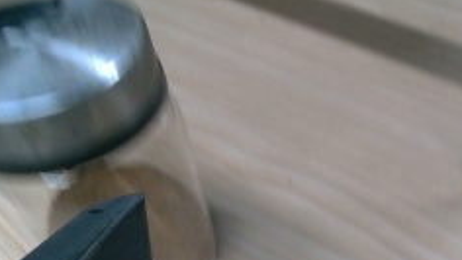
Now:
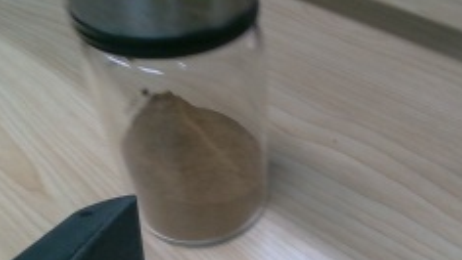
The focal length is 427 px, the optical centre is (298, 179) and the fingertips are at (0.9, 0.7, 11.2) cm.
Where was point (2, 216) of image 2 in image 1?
out of view
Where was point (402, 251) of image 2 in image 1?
out of view
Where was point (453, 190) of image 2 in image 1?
[413, 230]
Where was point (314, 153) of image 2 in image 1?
[265, 196]
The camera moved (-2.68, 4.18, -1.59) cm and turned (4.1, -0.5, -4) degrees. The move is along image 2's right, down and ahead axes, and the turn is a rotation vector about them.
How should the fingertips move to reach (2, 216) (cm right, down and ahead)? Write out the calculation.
Same point in image 1: out of view, so can't triangulate
Depth ≈ 22.2 cm
Right of the camera = (x - centre x) × depth / focal length = (2 - 298) × 22.2 / 427 = -15.4 cm
Down from the camera = (y - centre y) × depth / focal length = (216 - 179) × 22.2 / 427 = 1.9 cm
Offset = (right, down, depth) - fingertips = (-15.4, 1.9, 22.2) - (0.9, 0.7, 11.2) = (-16.3, 1.2, 11.0) cm
If I closed now, would that point be between the fingertips? no
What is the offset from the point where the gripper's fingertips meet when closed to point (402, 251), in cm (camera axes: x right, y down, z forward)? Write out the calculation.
Same point in image 1: out of view, so can't triangulate
Depth ≈ 21.1 cm
Right of the camera = (x - centre x) × depth / focal length = (402 - 298) × 21.1 / 427 = 5.1 cm
Down from the camera = (y - centre y) × depth / focal length = (251 - 179) × 21.1 / 427 = 3.6 cm
Offset = (right, down, depth) - fingertips = (5.1, 3.6, 21.1) - (0.9, 0.7, 11.2) = (4.2, 2.9, 9.9) cm
If I closed now, would that point be between the fingertips? no
